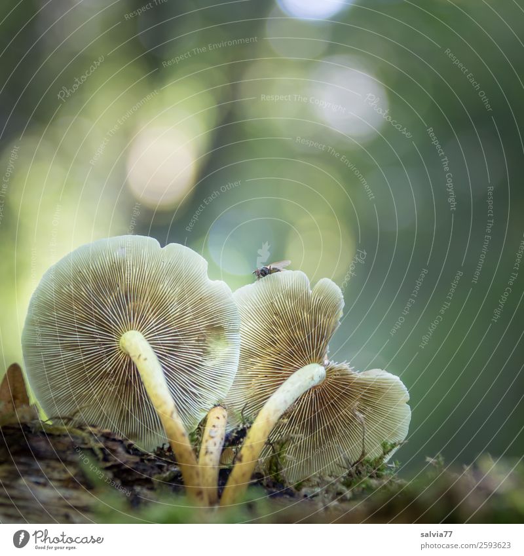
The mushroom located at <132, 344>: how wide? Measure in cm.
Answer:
The physical width of the mushroom located at <132, 344> comes out to 4.8 centimeters.
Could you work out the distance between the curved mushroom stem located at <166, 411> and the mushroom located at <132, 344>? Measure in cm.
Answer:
The distance of the curved mushroom stem located at <166, 411> from the mushroom located at <132, 344> is about 1.7 centimeters.
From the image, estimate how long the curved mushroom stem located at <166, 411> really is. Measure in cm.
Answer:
The overall length of the curved mushroom stem located at <166, 411> works out to 4.1 centimeters.
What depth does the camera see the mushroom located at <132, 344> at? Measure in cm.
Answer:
From the viewpoint of this photo, the mushroom located at <132, 344> is 14.7 centimeters away.
